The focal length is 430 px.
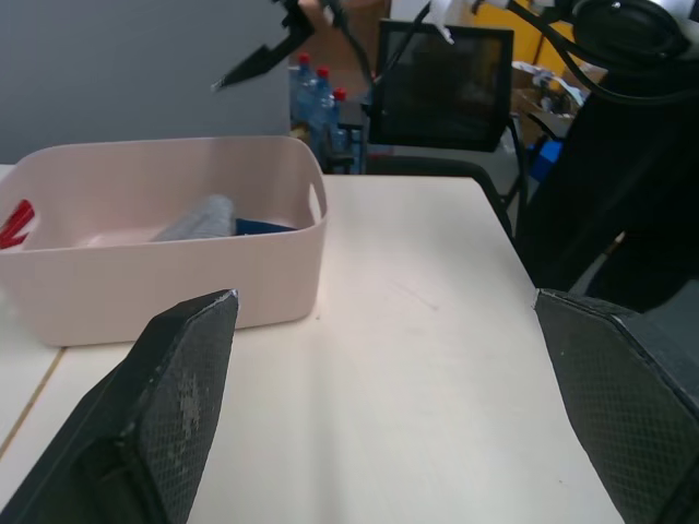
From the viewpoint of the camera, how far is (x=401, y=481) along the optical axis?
0.867 feet

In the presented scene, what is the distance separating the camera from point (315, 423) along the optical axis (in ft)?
0.966

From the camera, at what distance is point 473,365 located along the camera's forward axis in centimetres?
33.2

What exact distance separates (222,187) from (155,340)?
16.08 inches

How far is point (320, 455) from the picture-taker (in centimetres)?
27.6

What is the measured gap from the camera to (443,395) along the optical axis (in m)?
0.311

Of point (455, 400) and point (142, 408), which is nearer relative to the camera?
point (142, 408)

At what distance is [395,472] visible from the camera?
26.9 cm

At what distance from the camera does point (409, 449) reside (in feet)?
0.919

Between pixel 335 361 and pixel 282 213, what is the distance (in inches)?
7.76

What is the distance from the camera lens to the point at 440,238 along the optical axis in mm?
464

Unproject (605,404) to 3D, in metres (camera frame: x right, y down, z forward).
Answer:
(0.044, 0.025, 0.074)

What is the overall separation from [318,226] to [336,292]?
96 mm

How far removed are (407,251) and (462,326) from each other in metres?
0.108

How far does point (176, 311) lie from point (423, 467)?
0.788 ft

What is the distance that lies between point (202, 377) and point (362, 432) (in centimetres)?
23.6

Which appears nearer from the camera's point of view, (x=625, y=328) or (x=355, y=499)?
(x=625, y=328)

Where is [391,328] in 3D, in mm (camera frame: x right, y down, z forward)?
(35, 56, 362)

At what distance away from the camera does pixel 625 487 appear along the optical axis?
0.224 ft

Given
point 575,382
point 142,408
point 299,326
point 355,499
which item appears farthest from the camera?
point 299,326

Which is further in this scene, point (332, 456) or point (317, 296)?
point (317, 296)

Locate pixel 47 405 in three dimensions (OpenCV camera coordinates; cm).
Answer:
(-21.4, 10.2, 30.0)

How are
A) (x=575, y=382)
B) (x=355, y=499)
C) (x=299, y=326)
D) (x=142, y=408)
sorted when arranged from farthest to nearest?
(x=299, y=326) > (x=355, y=499) > (x=575, y=382) > (x=142, y=408)
